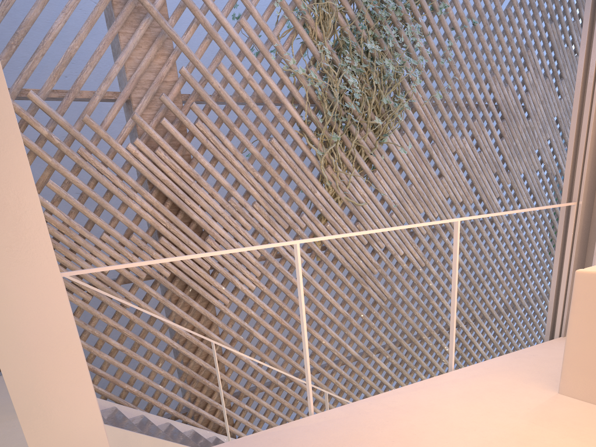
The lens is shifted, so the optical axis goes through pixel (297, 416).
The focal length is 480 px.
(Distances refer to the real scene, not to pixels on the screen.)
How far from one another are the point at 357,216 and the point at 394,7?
105 cm

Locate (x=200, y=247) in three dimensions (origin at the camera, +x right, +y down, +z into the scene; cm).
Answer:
(-51, -89, 252)

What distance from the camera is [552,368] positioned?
1.58 meters

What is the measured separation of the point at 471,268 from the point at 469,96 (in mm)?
1174

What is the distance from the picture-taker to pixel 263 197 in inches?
102

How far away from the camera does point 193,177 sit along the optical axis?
7.68 feet

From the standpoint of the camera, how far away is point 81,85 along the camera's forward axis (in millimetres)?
2026

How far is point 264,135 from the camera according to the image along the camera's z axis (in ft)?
8.35

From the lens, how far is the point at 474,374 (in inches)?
62.8

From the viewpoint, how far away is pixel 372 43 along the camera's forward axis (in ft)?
8.79

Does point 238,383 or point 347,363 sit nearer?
point 238,383

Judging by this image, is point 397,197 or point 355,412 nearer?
point 355,412

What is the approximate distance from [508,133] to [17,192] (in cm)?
381

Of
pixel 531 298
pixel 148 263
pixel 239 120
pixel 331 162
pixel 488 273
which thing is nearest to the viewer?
pixel 148 263

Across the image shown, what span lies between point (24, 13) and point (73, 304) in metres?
1.78

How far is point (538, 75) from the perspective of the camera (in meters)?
3.55

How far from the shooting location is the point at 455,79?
10.4 ft

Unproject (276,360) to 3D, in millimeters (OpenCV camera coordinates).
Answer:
(-136, -347, 2995)

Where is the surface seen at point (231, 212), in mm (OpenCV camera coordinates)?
(-345, -1061, 2498)

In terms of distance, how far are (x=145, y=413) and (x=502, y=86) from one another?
3327 millimetres

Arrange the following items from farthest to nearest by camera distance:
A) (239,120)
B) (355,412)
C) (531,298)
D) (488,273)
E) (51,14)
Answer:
1. (531,298)
2. (488,273)
3. (51,14)
4. (239,120)
5. (355,412)

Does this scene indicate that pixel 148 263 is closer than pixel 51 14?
Yes

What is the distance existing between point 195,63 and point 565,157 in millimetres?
3344
